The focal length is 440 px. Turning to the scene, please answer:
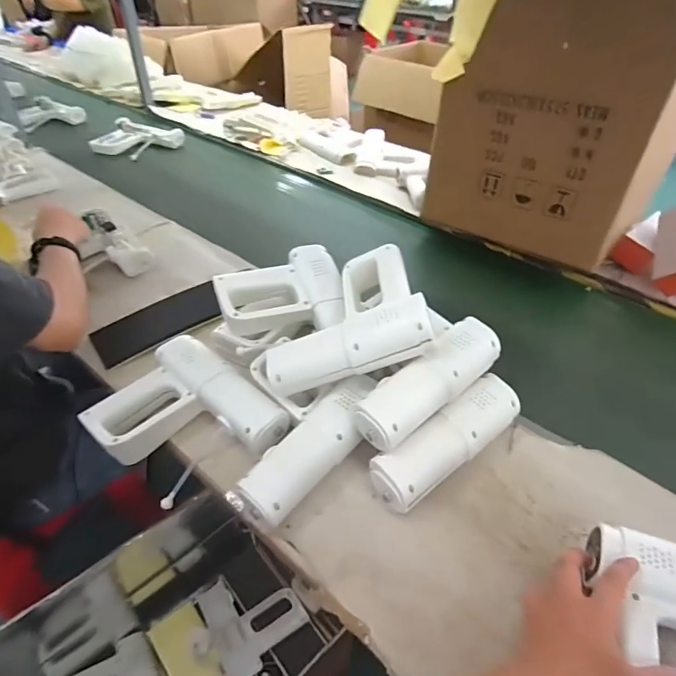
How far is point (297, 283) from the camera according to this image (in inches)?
25.49

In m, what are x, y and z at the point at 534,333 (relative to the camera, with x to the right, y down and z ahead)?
(0.384, -0.008, 0.856)

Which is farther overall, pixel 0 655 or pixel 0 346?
pixel 0 655

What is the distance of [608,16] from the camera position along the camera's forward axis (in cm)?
62.5

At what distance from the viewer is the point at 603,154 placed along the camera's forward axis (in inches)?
27.62

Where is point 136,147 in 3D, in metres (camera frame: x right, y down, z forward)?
(-0.616, -0.584, 1.338)

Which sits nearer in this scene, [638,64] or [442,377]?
[442,377]

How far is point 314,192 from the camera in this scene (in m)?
1.163

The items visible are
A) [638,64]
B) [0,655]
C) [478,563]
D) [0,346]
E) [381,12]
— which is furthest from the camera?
[0,655]

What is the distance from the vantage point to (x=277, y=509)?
470 mm

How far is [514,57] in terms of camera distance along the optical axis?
2.349 feet

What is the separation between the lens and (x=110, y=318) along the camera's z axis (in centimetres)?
77.4

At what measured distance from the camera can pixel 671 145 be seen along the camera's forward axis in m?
1.021

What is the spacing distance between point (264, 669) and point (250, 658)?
3.5cm

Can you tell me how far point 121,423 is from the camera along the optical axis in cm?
54.9

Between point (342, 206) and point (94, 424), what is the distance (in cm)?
78.6

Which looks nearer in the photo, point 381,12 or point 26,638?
point 381,12

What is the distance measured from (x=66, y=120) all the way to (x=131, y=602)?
1.536 m

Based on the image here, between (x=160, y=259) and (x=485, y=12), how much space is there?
675 mm

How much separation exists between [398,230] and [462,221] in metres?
0.158

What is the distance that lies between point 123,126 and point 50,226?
77.2cm

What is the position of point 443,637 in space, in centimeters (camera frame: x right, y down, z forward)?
(10.1, 28.8, 42.0)

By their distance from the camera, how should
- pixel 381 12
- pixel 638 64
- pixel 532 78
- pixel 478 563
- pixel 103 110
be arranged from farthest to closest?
pixel 103 110 → pixel 532 78 → pixel 638 64 → pixel 478 563 → pixel 381 12
